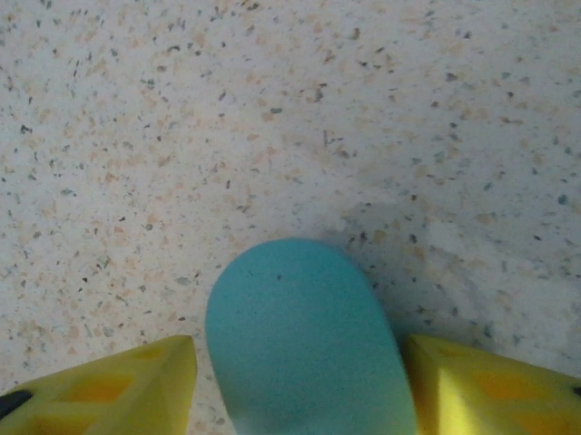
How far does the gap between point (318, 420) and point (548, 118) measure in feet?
0.304

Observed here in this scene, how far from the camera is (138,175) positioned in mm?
114

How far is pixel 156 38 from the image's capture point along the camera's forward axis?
116 millimetres

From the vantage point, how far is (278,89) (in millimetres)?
106

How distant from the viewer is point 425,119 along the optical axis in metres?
0.097

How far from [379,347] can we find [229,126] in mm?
76

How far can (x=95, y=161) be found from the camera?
0.118 metres

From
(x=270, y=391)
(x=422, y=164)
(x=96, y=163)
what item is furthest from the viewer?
(x=96, y=163)

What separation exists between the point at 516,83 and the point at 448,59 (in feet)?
0.060

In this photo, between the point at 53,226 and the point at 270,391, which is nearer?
the point at 270,391

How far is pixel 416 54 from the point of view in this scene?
9.8 centimetres

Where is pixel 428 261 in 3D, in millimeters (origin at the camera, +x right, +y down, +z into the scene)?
(36, 11, 94)

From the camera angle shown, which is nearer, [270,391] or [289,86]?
[270,391]

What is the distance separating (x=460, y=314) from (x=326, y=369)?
43 mm

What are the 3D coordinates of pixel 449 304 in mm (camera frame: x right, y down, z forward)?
(41, 22, 93)

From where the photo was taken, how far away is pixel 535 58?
0.302 feet

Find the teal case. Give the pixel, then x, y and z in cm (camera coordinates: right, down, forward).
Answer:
(300, 344), at (0.2, 2.5, 7.2)

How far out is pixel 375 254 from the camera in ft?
0.319
